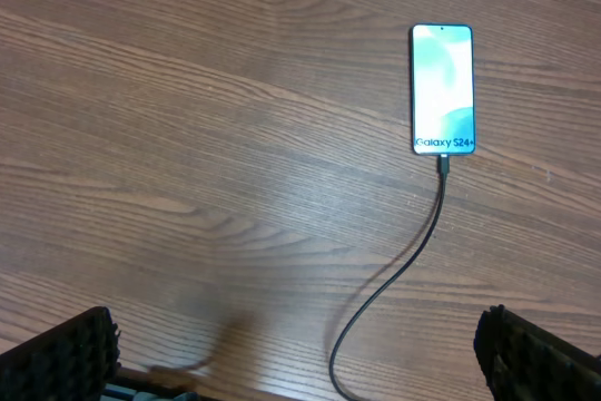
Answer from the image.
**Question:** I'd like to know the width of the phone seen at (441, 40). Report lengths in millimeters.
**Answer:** 74 millimeters.

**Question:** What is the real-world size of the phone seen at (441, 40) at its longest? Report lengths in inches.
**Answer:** 6.1 inches.

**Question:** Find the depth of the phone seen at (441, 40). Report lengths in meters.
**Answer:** 0.428 meters.

